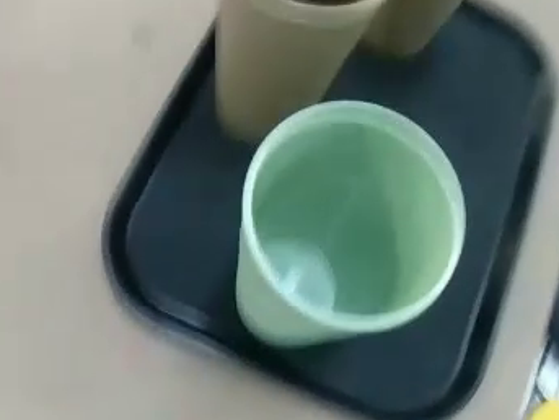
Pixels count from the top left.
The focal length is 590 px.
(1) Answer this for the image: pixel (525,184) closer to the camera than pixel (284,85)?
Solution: no
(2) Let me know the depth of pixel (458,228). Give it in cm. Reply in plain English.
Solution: Pixel (458,228) appears at a camera distance of 22.8 cm.
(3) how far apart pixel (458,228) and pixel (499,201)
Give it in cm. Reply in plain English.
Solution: distance from pixel (458,228) to pixel (499,201) is roughly 21.3 cm
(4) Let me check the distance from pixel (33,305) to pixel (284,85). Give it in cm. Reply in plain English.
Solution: As the crow flies, pixel (33,305) to pixel (284,85) is 20.0 cm.
